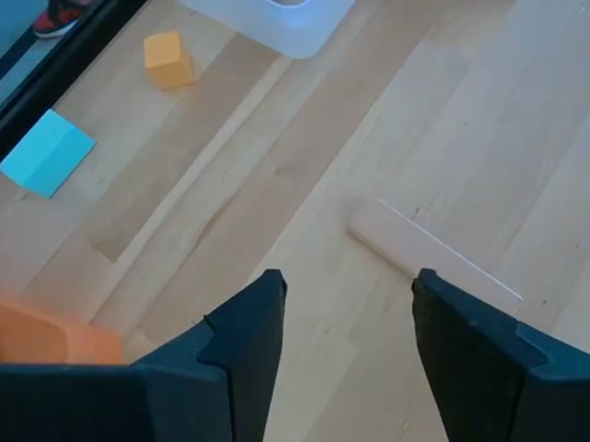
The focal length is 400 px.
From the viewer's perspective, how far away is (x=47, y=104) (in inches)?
14.07

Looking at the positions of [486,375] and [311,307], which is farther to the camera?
[311,307]

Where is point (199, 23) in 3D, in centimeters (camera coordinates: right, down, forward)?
(-8.6, -17.9, 36.5)

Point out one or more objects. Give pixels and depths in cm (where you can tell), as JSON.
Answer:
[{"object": "flat teal-green block", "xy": [47, 152], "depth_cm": 31.1}, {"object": "long plain light-wood block", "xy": [434, 260]}, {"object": "small orange cube-like block", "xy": [167, 60], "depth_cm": 31.9}]

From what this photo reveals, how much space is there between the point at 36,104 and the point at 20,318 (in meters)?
0.18

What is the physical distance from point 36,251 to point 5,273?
29 mm

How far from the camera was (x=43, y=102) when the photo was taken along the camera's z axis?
0.35m

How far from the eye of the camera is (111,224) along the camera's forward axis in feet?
1.04

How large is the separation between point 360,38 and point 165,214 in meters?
0.22

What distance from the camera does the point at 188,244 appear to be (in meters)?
0.30

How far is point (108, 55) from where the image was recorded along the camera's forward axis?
1.206ft

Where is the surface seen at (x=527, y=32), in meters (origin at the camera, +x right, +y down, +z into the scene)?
(0.191, -0.155, 0.319)

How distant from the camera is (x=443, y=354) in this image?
8.3cm

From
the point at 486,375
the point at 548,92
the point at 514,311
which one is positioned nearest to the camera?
the point at 486,375

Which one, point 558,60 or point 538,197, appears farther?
point 558,60

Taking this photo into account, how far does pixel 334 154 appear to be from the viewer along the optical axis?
0.31 m

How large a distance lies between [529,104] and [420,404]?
23.6 centimetres

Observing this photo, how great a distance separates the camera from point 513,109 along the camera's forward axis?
0.989 ft
